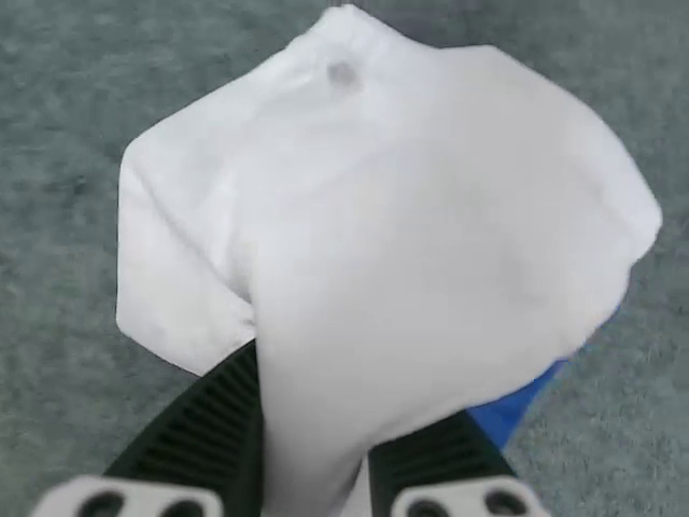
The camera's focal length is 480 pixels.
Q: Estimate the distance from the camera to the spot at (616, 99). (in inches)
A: 12.8
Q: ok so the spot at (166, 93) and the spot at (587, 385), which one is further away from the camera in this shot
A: spot at (587, 385)
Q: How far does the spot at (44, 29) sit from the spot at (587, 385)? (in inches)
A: 15.2
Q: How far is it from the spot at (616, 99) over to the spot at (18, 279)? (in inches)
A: 14.8
